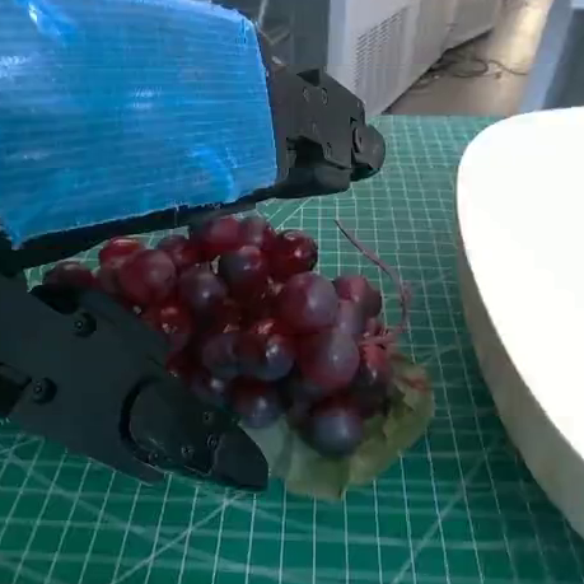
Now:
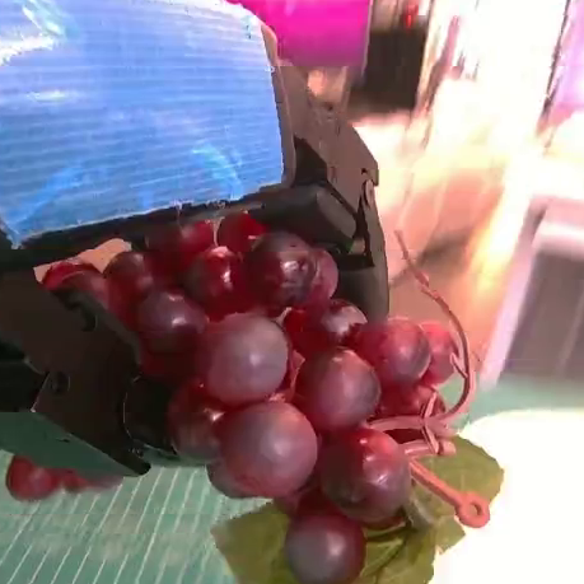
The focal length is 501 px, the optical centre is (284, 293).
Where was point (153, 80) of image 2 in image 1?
moved
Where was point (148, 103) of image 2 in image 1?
moved
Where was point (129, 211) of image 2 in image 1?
on the gripper
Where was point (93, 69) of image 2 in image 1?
moved
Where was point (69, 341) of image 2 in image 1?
on the gripper
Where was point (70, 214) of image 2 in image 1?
on the gripper
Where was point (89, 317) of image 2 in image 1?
on the gripper
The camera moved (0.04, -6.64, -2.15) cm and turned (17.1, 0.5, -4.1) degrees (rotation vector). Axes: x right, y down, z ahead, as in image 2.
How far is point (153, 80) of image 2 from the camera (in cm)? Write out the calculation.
Same point in image 1: it moved, so can't triangulate
Depth by eye ≈ 6.1 cm
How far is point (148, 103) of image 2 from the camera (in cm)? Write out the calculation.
Same point in image 1: it moved, so can't triangulate
Depth by eye ≈ 6.0 cm
